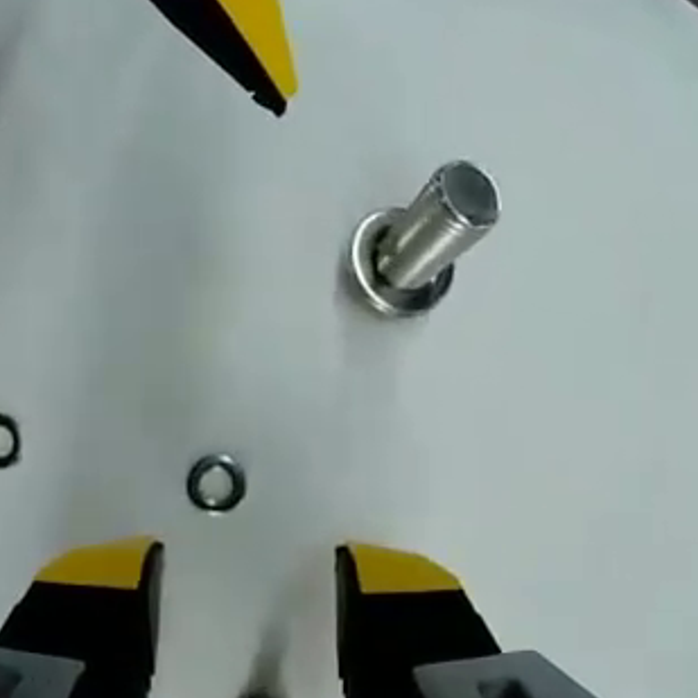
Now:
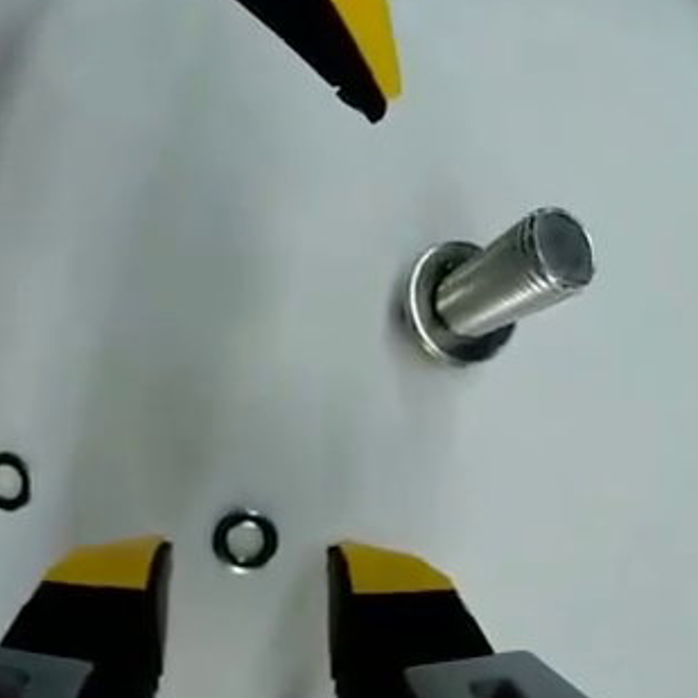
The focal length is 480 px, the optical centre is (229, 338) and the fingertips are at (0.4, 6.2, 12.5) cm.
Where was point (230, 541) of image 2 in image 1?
[202, 486]
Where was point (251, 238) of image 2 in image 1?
[208, 215]
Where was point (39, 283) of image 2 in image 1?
[24, 266]
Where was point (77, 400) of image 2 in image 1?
[62, 366]
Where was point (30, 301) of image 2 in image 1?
[17, 281]
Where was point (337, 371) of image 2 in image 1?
[291, 328]
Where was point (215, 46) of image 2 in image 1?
[174, 52]
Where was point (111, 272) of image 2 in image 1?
[87, 253]
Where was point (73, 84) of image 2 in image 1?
[51, 92]
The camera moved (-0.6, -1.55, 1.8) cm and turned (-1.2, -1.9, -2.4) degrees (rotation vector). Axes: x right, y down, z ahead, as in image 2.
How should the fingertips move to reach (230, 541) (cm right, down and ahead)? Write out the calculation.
Match in image 1: (202, 486)
Lens distortion: too large to triangulate
Depth ≈ 13.5 cm
Right of the camera ≈ 0.0 cm
Down from the camera ≈ 6.1 cm
Offset = (right, down, depth) - fingertips = (0.0, 6.1, 13.5) - (0.4, 6.2, 12.5) = (-0.4, -0.1, 1.0) cm
Would the fingertips close on that exact spot? maybe
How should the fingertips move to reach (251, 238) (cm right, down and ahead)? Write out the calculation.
Match in image 1: (208, 215)
Lens distortion: small
With the camera's turn undone = (208, 215) rotated by (1.2, 1.9, 2.4) degrees = (229, 204)
Parallax in y = 204 - 238 = -34 px
Pixels from centre = 204 - 338 = -134 px
Depth = (focal length × move down - pixels from centre × move ahead) / parallax = (480 × (-1.55) - (-134) × 1.8) / (-34) = (-744 - (-241.2)) / (-34) = -502.8 / (-34) = 14.8 cm
Right of the camera = (x - centre x) × depth / focal length = (251 - 229) × 14.8 / 480 = 0.7 cm
Down from the camera = (y - centre y) × depth / focal length = (238 - 338) × 14.8 / 480 = -3.1 cm
Offset = (right, down, depth) - fingertips = (0.7, -3.1, 14.8) - (0.4, 6.2, 12.5) = (0.3, -9.3, 2.3) cm
Would the fingertips close on that exact spot? no
